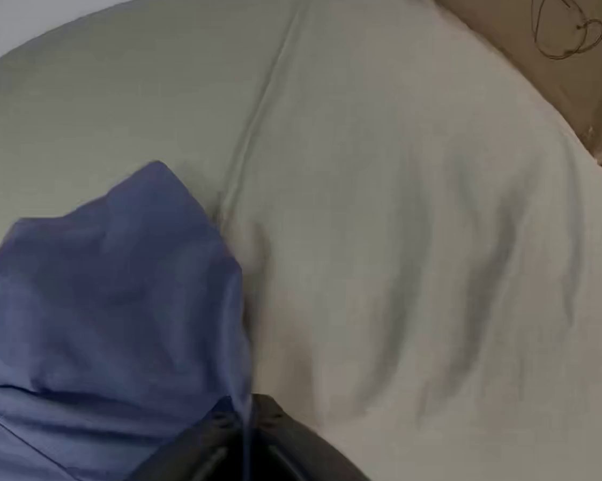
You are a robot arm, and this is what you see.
what is distance of pixel x=242, y=62 to the camera
24.9 centimeters.
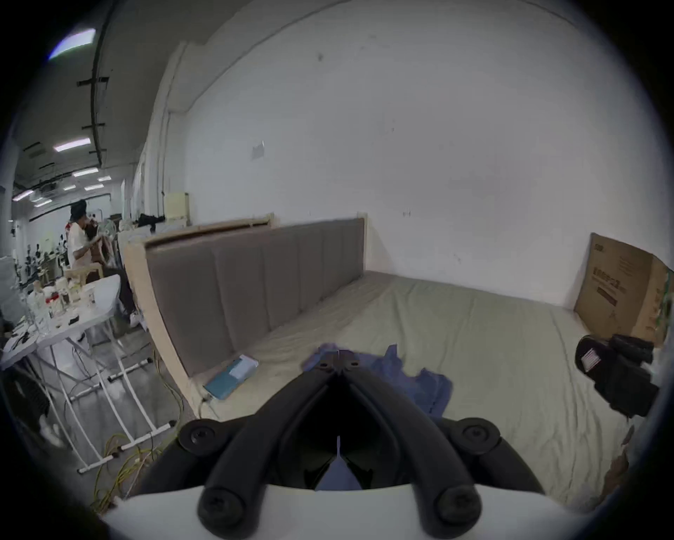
what is distance of pixel x=456, y=249 to the camera
102.1 centimeters.
